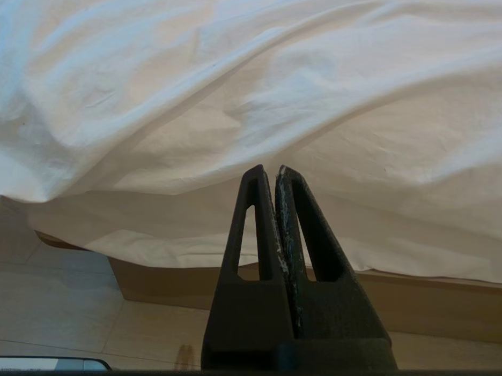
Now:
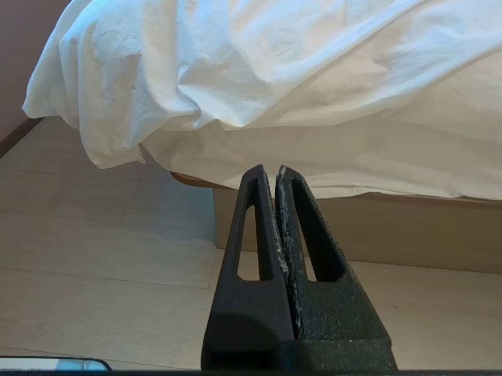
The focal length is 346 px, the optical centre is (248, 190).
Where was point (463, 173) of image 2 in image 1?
[369, 244]
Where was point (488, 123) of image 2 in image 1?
[377, 196]
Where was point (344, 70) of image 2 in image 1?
[179, 128]
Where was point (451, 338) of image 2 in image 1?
out of view
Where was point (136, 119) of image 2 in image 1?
out of view
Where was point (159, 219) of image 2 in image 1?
[66, 262]
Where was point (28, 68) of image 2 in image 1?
out of view
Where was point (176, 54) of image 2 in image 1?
out of view
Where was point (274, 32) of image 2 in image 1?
[90, 76]
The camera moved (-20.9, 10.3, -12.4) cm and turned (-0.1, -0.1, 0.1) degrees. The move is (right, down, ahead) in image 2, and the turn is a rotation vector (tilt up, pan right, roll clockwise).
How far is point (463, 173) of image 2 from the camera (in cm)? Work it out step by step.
Same point in image 1: (369, 244)
Lens distortion: small
With the camera's turn undone = (369, 244) rotated by (0.1, 0.1, -0.1) degrees = (370, 243)
Shift in x = 370 - 463 = -93 px
Pixels from centre = 370 - 248 = 122 px
Depth = (focal length × move right - pixels from centre × move ahead) / shift = (346 × (-20.9) - 122 × (-12.4)) / (-93) = (-7231.4 - (-1512.8)) / (-93) = -5718.6 / (-93) = 61.5 cm
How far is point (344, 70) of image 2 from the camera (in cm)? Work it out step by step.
Same point in image 1: (179, 128)
Lens distortion: small
With the camera's turn undone = (179, 128) rotated by (0.1, 0.1, -0.1) degrees = (179, 128)
Shift in x = 179 - 344 = -165 px
Pixels from centre = 179 - 248 = -69 px
Depth = (focal length × move right - pixels from centre × move ahead) / shift = (346 × (-20.9) - (-69) × (-12.4)) / (-165) = (-7231.4 - 855.6) / (-165) = -8087 / (-165) = 49.0 cm
